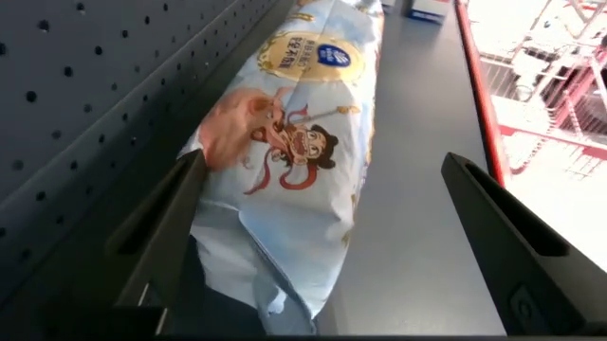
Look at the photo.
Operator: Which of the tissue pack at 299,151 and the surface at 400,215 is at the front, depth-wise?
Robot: The tissue pack at 299,151.
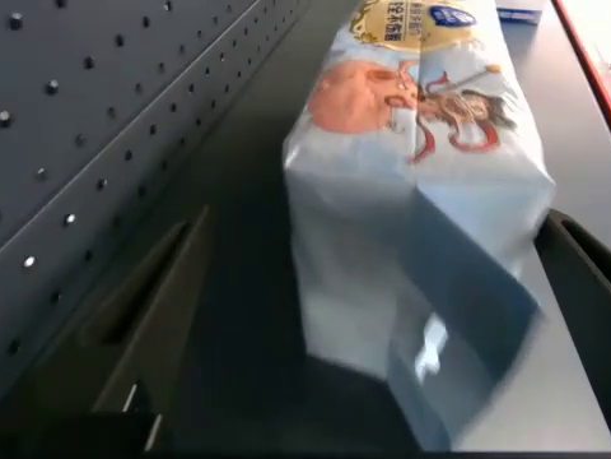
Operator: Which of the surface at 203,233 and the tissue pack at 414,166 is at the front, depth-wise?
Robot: The tissue pack at 414,166.
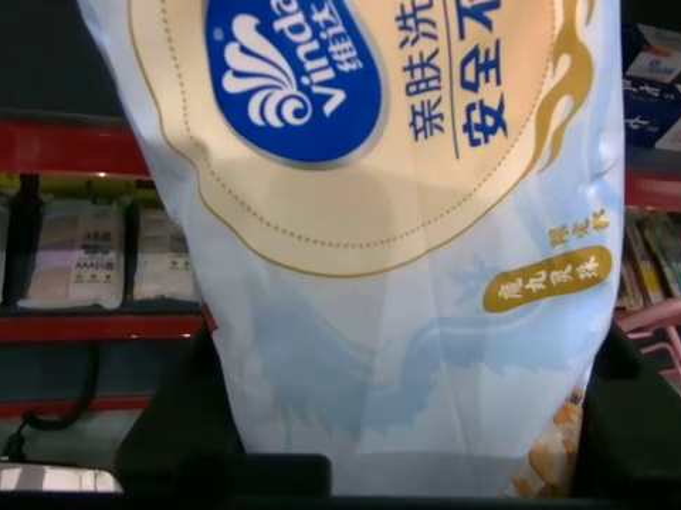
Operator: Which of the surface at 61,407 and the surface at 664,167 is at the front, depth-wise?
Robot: The surface at 664,167.
